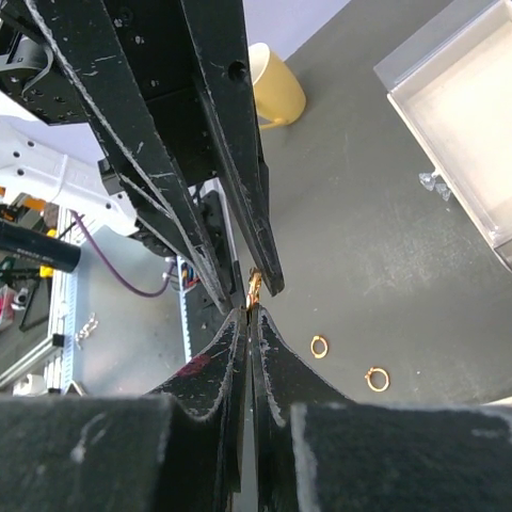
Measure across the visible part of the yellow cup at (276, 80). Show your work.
Real span: about 10.3 cm
Endpoints: (271, 50), (284, 123)
Apparent span = sqrt((284 - 271)^2 + (123 - 50)^2) = 74 px
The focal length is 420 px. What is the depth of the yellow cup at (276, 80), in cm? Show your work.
Depth = focal length * real span / apparent span = 420 * 10.3 / 74 = 58.5 cm
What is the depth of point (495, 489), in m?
0.030
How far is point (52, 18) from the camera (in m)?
0.125
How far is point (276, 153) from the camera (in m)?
0.644
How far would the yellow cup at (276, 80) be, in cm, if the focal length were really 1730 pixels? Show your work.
Depth = focal length * real span / apparent span = 1730 * 10.3 / 74 = 240.8 cm
